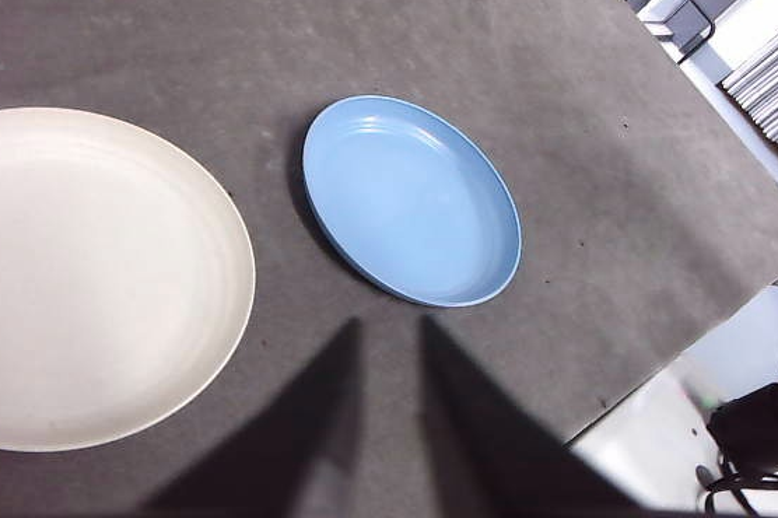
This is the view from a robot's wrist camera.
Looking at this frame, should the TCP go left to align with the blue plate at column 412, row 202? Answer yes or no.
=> No.
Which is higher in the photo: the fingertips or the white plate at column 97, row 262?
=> The white plate at column 97, row 262.
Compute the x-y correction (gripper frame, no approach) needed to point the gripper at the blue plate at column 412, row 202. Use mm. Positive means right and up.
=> [15, -126]
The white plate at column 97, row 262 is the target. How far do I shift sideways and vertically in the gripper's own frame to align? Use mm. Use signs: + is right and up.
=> [-171, -101]
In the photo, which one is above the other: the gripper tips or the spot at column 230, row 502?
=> The gripper tips.
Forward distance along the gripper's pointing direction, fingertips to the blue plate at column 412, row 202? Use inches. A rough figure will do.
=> 15
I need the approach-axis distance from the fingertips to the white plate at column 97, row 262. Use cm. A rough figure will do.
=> 22
